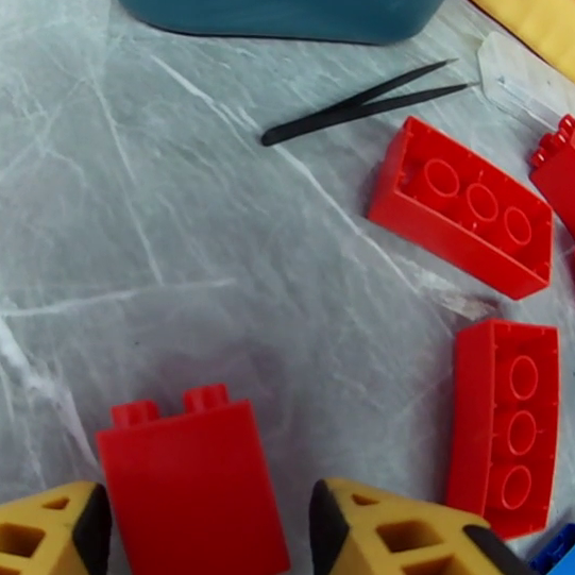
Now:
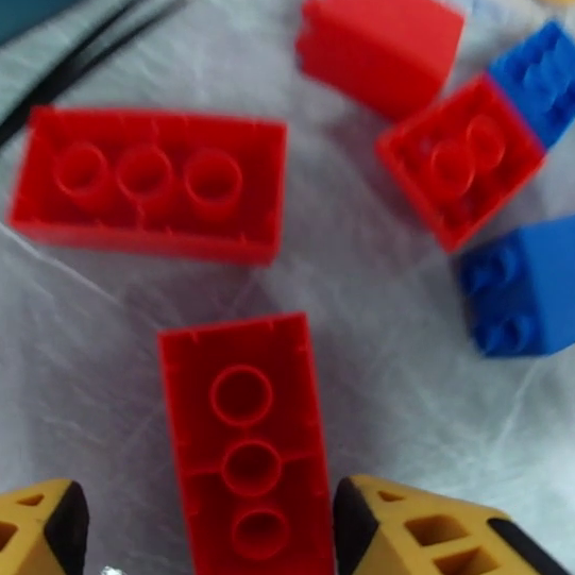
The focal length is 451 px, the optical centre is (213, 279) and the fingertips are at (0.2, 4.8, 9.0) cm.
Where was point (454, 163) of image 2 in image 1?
out of view
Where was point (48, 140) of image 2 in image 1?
[416, 144]
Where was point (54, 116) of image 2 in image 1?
[425, 129]
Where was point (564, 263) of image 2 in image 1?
out of view
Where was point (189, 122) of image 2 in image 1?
[507, 180]
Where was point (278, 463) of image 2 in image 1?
[534, 432]
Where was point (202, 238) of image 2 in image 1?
[517, 261]
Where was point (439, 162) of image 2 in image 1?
out of view
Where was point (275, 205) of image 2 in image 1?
[549, 259]
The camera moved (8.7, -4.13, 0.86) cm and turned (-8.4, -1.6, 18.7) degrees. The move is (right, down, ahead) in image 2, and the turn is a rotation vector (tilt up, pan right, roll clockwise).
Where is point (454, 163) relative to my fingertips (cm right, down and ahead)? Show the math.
Same point in image 1: out of view, so can't triangulate
Estimated depth: about 9.9 cm
Right of the camera: about 6.2 cm
Down from the camera: about -3.0 cm
From the fingertips = (right, down, depth) - fingertips = (6.2, -3.0, 9.9) - (0.2, 4.8, 9.0) = (6.0, -7.8, 0.9) cm
Between the fingers? no
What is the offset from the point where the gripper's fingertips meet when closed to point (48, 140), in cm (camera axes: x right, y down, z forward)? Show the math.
Same point in image 1: (416, 144)
Lens distortion: too large to triangulate
Estimated depth: about 10.3 cm
Right of the camera: about -4.1 cm
Down from the camera: about -3.5 cm
From the fingertips = (right, down, depth) - fingertips = (-4.1, -3.5, 10.3) - (0.2, 4.8, 9.0) = (-4.3, -8.3, 1.3) cm
Between the fingers? no
